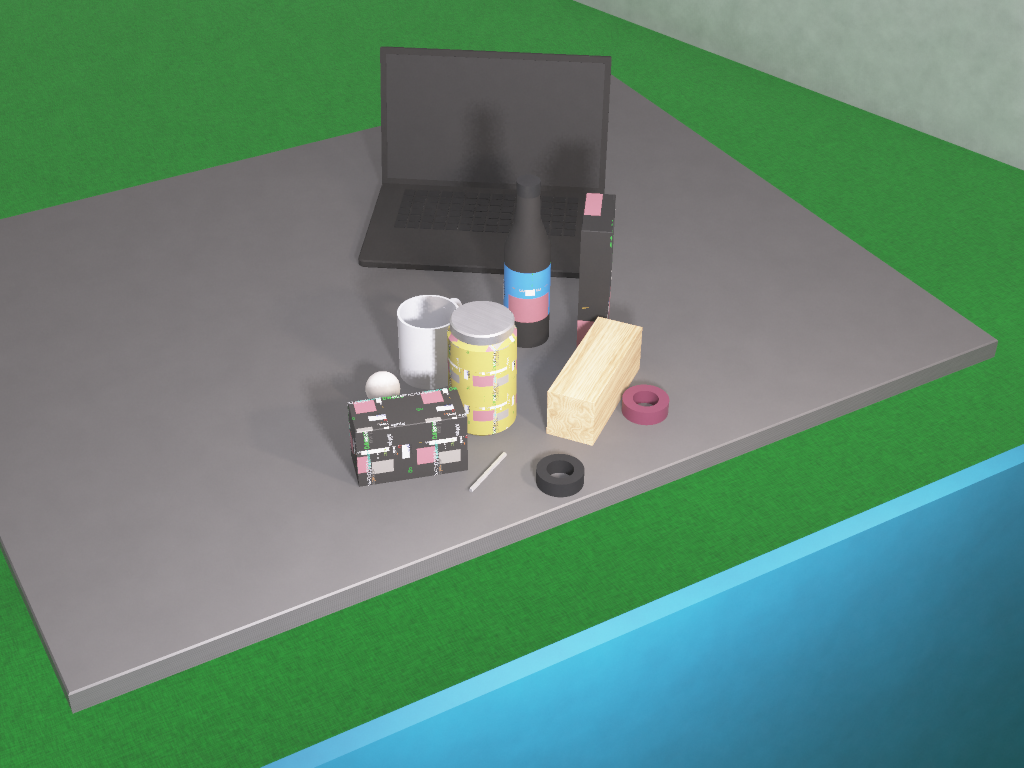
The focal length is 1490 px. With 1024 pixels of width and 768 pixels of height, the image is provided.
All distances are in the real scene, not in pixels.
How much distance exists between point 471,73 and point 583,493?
76.4 cm

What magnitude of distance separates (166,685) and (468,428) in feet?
3.929

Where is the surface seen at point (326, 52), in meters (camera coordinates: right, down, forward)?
(-0.614, -1.098, 4.931)

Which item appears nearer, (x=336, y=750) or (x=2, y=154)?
(x=336, y=750)

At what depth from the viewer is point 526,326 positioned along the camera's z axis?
6.313 feet

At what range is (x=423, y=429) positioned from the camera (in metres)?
1.691

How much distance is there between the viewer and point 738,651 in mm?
1346

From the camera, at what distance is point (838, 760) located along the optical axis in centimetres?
155.9

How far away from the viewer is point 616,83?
2587 mm

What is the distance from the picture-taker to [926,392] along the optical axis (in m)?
3.445

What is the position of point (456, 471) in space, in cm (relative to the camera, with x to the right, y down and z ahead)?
(-6.5, 10.2, 174.0)

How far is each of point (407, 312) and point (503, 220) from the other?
0.362 meters

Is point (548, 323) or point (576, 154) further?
point (576, 154)

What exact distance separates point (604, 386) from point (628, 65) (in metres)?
3.280

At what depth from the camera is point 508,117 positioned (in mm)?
2211

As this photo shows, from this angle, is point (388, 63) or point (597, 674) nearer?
point (597, 674)

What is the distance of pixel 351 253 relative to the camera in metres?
2.130
